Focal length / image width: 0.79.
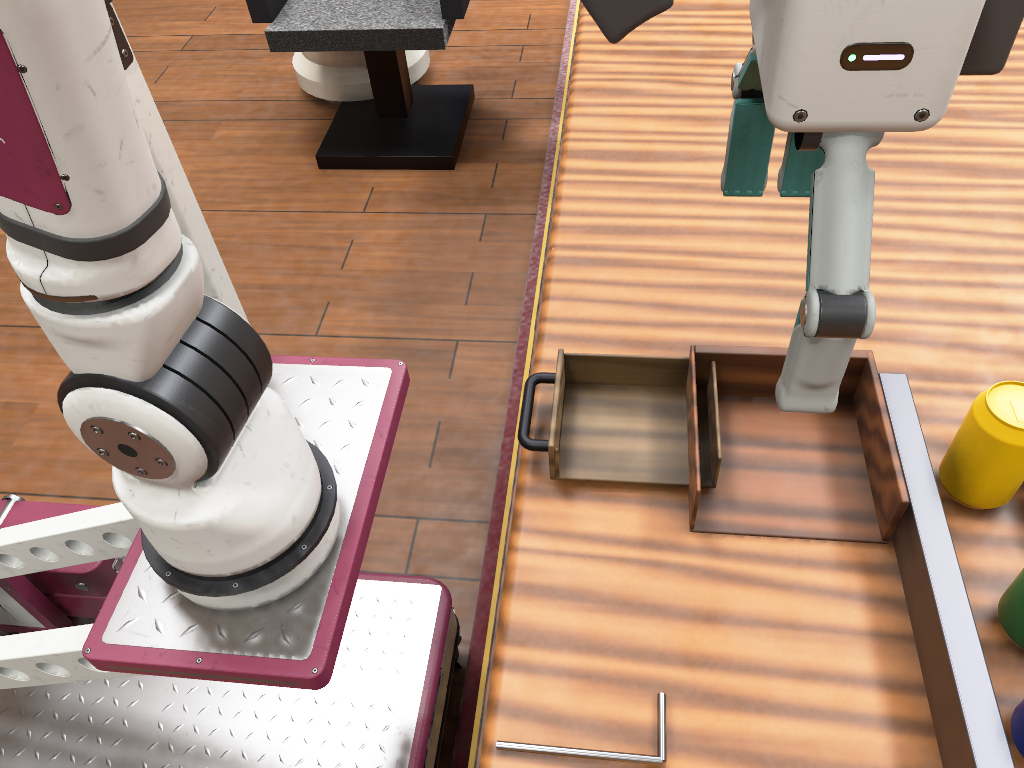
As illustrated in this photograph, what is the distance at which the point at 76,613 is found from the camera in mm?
1312

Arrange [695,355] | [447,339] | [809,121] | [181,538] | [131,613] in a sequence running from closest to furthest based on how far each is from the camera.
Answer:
[809,121] < [181,538] < [131,613] < [695,355] < [447,339]

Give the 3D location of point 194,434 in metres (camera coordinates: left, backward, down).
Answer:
(0.214, -0.549, 0.034)

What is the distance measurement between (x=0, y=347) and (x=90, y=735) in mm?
1334

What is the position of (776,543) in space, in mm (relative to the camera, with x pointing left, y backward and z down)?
(-245, -757, 148)

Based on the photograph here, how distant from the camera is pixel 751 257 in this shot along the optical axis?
3.370ft

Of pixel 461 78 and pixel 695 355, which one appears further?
pixel 461 78

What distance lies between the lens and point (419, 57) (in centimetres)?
281.1

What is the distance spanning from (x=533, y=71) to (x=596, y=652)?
259.8 centimetres

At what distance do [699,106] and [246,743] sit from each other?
117.0 cm

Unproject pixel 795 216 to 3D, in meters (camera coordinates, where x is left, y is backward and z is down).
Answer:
(-0.374, -1.076, -0.221)

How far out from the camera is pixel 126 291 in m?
0.474

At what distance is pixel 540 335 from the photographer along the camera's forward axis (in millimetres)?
966

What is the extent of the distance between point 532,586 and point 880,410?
1.196ft

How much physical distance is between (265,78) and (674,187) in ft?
7.780

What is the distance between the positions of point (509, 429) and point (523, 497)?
99.5cm

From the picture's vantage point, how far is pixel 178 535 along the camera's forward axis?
2.010 ft

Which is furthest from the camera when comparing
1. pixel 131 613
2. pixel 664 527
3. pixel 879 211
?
pixel 879 211

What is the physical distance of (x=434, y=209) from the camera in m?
2.407

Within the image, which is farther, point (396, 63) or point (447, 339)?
point (396, 63)

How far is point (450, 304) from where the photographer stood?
212.4 centimetres

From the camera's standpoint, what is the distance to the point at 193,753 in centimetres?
116.9
